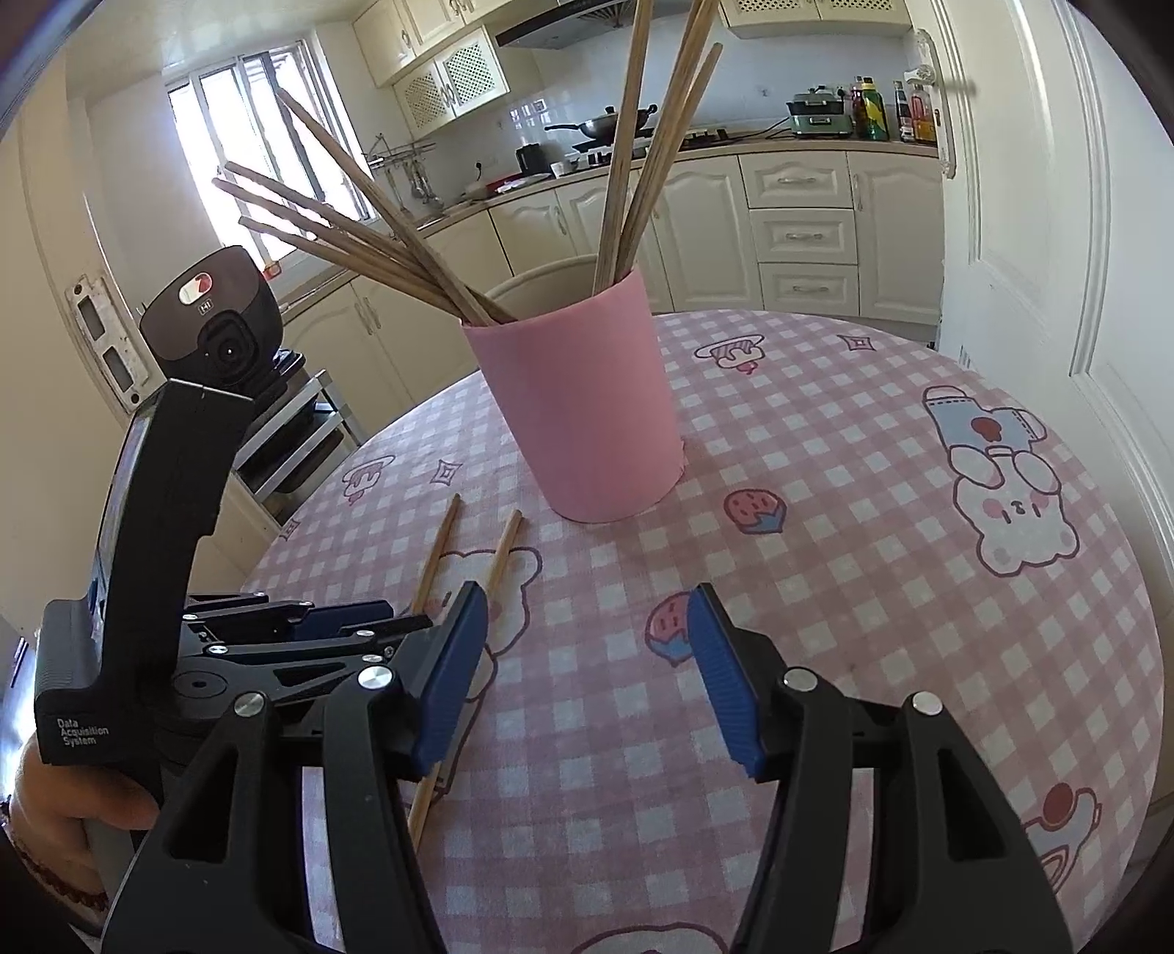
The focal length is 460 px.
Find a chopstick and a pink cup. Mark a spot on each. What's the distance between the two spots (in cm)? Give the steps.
Chopstick: pixel (629, 107), depth ≈ 11.2 cm
Pink cup: pixel (577, 379), depth ≈ 16.9 cm
Gap across the image ≈ 8.7 cm
Depth gap = 16.9 − 11.2 = 5.7 cm
Total distance = √(gap across the image² + depth gap²) = √(8.7² + 5.7²) = 10.4 cm
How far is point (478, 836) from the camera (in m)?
0.120
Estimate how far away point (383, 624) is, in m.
0.169
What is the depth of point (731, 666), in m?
0.085
